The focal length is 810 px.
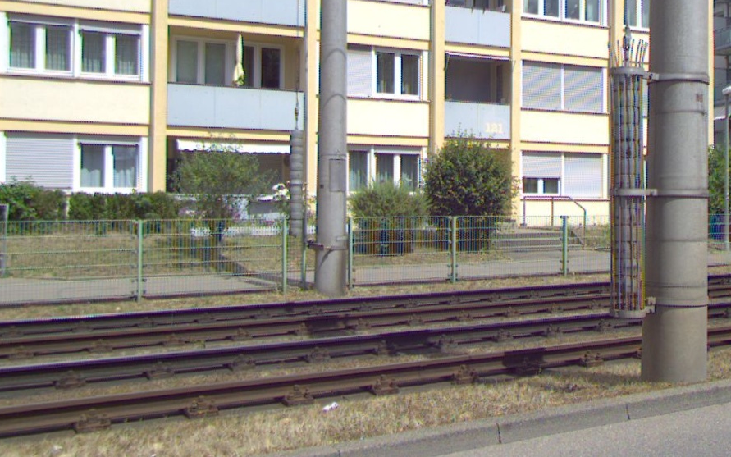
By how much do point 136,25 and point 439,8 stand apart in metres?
8.13

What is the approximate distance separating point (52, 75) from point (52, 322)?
10962mm

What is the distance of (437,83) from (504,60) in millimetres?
2485

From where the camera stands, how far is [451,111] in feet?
74.9

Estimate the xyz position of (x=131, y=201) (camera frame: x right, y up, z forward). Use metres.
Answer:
(-4.88, 0.57, 17.54)

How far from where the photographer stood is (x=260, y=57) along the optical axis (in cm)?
2562

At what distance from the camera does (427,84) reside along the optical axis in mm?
22654

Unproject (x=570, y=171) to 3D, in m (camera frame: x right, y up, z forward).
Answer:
(6.40, 1.72, 24.64)

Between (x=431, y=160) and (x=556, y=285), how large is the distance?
19.2 feet

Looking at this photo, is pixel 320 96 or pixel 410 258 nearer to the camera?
pixel 320 96

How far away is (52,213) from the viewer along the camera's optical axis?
56.1 feet

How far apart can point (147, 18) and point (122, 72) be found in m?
1.40

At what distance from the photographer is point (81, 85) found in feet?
64.5

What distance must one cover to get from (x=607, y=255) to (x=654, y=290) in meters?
0.49

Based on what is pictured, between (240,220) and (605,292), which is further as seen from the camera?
(240,220)

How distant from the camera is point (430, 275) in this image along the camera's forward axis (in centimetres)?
1404

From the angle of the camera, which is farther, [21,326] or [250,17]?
[250,17]

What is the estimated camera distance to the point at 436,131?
74.0 feet

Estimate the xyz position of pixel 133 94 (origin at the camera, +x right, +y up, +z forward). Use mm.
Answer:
(-5591, 3135, 20075)

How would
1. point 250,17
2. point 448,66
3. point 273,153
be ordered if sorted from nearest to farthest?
point 250,17 < point 273,153 < point 448,66

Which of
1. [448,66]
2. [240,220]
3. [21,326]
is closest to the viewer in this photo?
[21,326]

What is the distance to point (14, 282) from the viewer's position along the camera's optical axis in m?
13.0

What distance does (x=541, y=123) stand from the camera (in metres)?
24.0
